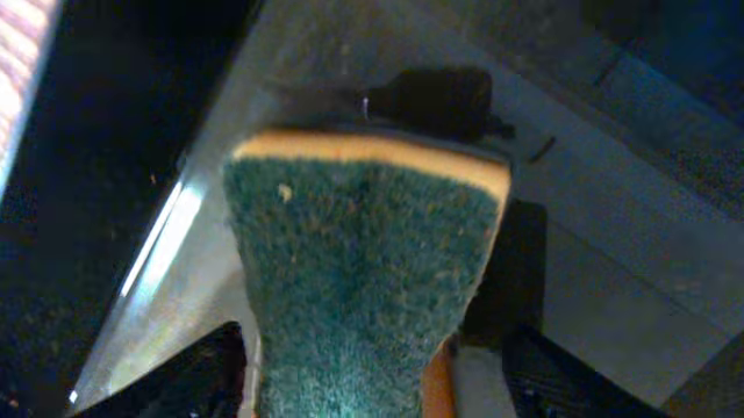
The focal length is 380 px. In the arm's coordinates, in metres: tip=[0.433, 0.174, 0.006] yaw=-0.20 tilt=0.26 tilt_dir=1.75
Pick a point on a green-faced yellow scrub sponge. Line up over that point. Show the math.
Green-faced yellow scrub sponge: pixel (362, 279)
Spot straight below the gripper: (370, 343)
Offset right in the picture ≈ 0.000 m
Offset up in the picture ≈ 0.025 m
Picture right, in the arm's axes = (cos(yaw), sin(yaw)) = (cos(-0.20), sin(-0.20)) = (0.980, -0.199)
Picture up, in the arm's axes = (-sin(yaw), cos(yaw)) = (0.199, 0.980)
Move = offset right * picture right + offset up * picture up = 0.000 * (0.980, -0.199) + 0.025 * (0.199, 0.980) = (0.005, 0.025) m
Target = tip + move = (0.433, 0.174) + (0.005, 0.025) = (0.438, 0.199) m
Distance to move = sqrt(0.005^2 + 0.025^2) = 0.025 m
Lined up before moving (within 0.02 m)? 0.025 >= 0.02, so no
